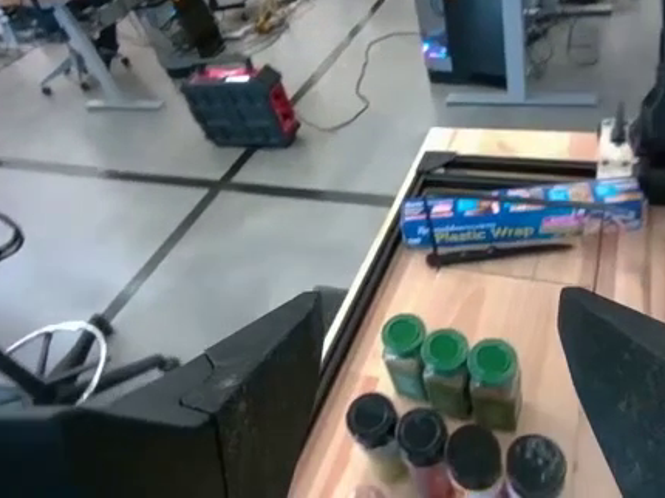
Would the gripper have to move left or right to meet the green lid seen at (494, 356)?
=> I'm going with right.
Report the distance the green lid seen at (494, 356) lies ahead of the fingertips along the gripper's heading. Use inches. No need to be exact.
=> 11in from the fingertips.
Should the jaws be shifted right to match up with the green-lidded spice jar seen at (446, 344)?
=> Yep
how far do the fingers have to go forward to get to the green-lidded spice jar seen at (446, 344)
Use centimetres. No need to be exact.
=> Looks like 31cm.
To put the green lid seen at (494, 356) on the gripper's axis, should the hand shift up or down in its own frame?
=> Shift down.
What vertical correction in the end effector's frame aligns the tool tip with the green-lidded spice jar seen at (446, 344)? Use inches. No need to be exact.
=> Go 8in down.
